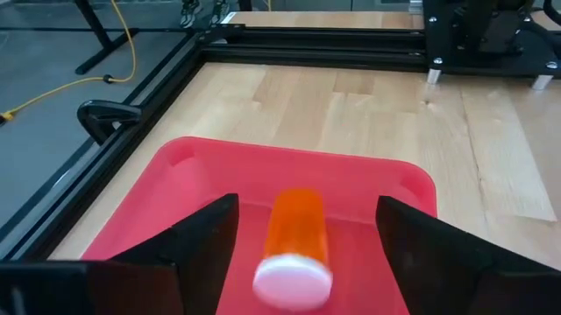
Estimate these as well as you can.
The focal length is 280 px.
Question: What depth would a depth sensor at the camera report for the pink bin near (202, 169) (cm)?
Answer: 22.4 cm.

Question: Relative to the gripper, how far over to the left or right is the pink bin near (202, 169) (cm)?
Answer: Left 7.4 cm.

